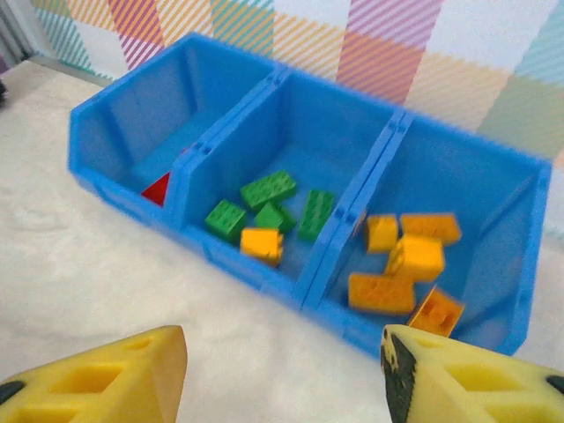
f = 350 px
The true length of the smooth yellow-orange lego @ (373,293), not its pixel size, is 6.5 centimeters.
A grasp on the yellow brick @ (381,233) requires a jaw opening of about 3.5 centimeters.
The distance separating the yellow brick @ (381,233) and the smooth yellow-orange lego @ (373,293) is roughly 7.2 centimeters.
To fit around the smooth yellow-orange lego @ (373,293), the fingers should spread 3.6 centimeters.
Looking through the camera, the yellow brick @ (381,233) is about 38.5 centimeters away.
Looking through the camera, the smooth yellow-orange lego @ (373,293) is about 34.7 centimeters away.
